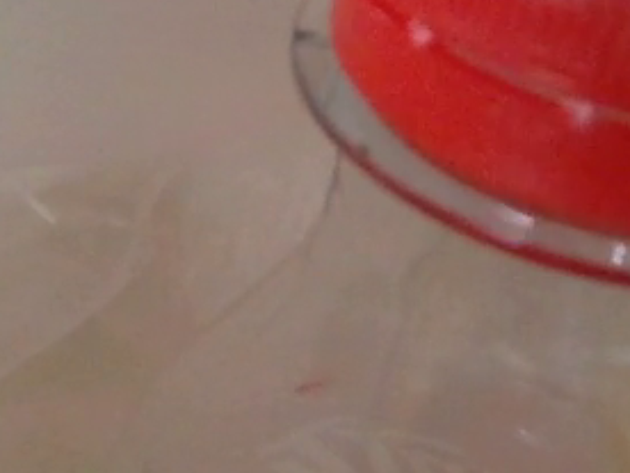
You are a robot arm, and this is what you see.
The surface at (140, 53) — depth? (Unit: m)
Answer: 0.277m.
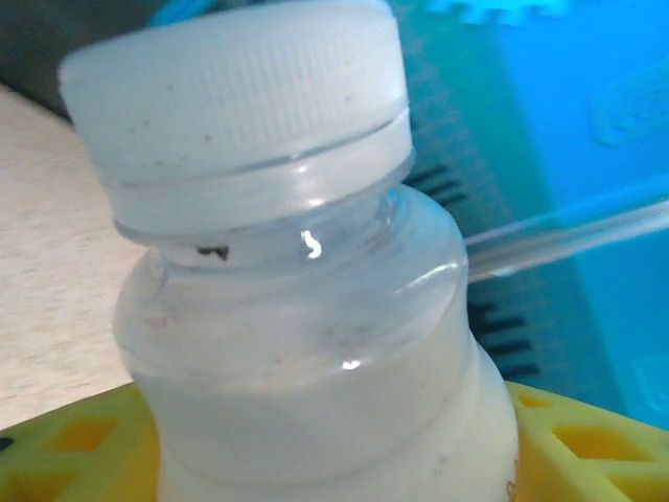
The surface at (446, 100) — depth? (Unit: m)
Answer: 0.452m.
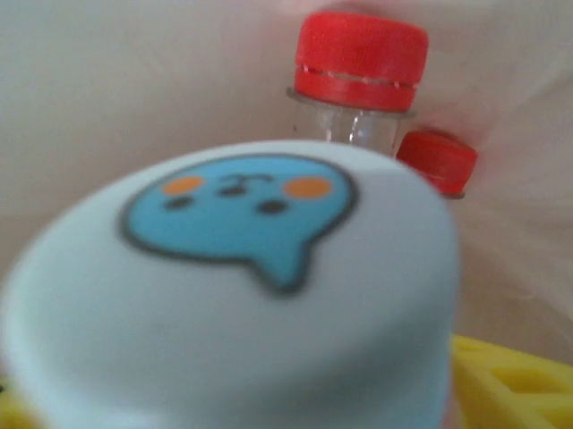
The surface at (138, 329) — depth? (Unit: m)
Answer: 0.054m.
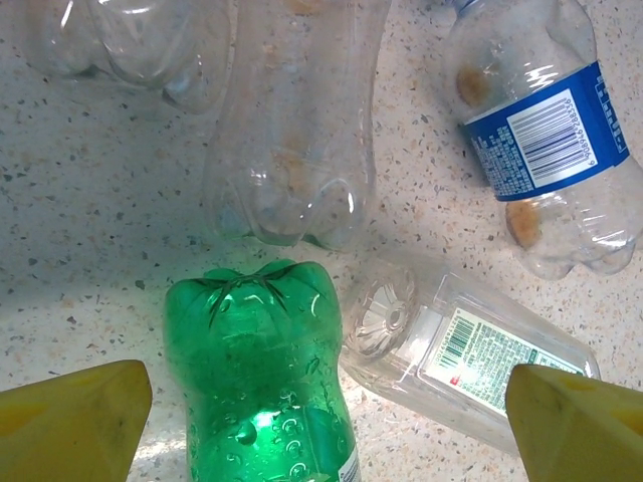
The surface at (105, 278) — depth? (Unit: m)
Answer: 0.154m.
